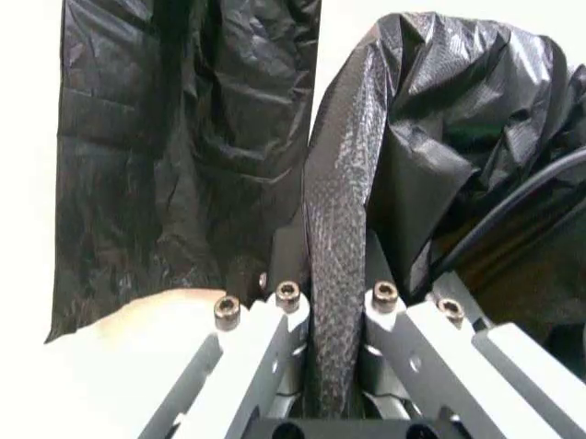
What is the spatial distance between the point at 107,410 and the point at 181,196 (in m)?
0.225

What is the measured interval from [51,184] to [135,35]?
0.159 metres

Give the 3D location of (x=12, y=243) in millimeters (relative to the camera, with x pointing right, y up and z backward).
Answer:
(-292, -19, -307)

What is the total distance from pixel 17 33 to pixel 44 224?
143 mm

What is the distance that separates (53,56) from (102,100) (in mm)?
105

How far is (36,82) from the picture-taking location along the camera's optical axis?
302 millimetres

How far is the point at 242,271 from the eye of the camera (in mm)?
407

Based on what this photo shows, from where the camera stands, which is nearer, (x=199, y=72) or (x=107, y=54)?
(x=107, y=54)

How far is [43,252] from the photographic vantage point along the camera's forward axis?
1.054 ft

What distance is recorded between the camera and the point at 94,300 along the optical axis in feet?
0.936

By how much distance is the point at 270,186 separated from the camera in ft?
1.316

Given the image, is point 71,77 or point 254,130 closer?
point 71,77

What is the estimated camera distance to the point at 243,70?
0.373m

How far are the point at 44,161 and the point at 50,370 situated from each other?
178 millimetres

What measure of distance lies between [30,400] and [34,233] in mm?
144

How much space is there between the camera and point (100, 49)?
25.0cm

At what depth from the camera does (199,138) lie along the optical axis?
383 mm

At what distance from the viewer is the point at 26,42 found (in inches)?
11.61

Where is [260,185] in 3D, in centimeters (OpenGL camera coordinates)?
(-4.3, 3.4, -39.9)

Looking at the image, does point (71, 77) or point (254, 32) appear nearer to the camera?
point (71, 77)

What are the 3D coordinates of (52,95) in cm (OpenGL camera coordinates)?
(-25.2, 9.8, -31.0)
